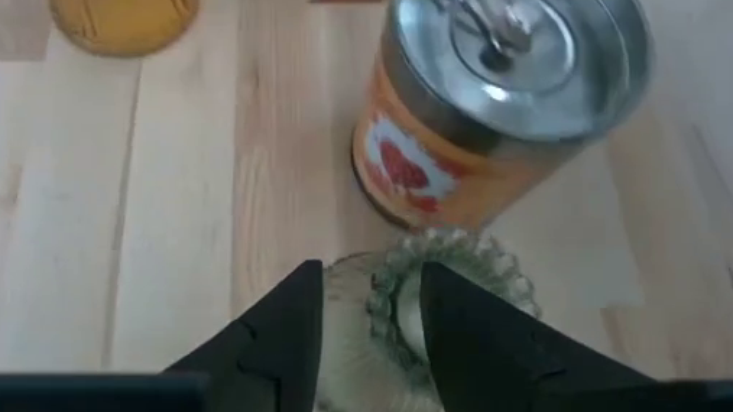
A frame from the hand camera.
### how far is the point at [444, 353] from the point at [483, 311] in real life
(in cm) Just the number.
1.4

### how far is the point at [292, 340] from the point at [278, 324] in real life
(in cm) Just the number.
0.5

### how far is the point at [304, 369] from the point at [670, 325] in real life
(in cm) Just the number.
18.6

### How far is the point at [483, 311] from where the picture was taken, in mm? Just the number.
78

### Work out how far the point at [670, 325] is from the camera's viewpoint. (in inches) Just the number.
8.0

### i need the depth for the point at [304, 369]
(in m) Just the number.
0.078

